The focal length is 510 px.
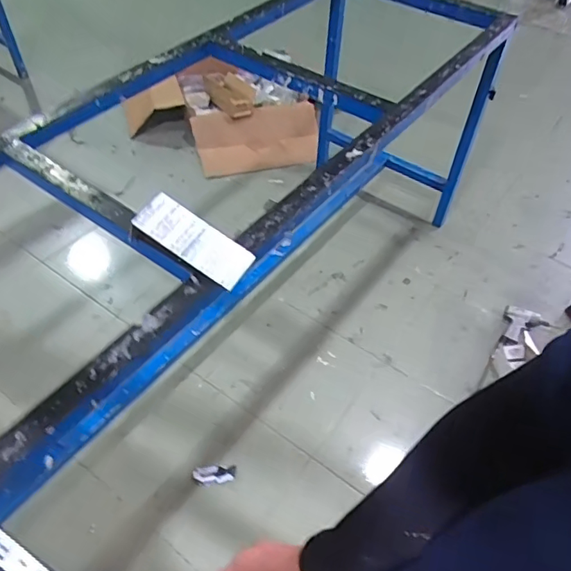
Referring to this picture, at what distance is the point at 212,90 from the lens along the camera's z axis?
2.581 m

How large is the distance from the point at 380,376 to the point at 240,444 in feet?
1.634

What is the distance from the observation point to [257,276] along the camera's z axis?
1.618 m

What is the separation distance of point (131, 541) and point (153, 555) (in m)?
0.072

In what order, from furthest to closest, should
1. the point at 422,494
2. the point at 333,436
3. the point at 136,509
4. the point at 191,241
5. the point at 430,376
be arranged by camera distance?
the point at 430,376 → the point at 333,436 → the point at 136,509 → the point at 191,241 → the point at 422,494

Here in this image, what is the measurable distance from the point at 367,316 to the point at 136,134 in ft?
4.879

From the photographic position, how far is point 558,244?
6.978 feet

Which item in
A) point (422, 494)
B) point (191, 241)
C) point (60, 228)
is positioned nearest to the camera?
point (422, 494)

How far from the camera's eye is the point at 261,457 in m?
1.448

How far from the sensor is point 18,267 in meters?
1.901

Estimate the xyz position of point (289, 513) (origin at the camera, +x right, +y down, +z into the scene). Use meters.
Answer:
(0.010, 0.615, 1.385)

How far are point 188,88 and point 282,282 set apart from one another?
1341 mm

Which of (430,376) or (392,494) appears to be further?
(430,376)

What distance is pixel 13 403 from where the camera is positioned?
5.178 feet

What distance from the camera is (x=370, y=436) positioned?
4.976 feet

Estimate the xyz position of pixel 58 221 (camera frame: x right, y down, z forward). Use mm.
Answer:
(-878, -250, 1989)

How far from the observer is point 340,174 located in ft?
3.263

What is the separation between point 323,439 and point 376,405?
204 mm

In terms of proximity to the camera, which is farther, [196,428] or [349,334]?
[349,334]

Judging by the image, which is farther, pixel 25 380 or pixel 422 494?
pixel 25 380

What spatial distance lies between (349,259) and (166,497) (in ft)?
3.359

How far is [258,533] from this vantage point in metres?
1.355

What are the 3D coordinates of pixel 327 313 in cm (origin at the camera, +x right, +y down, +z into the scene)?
(14.5, 9.7, 177.9)
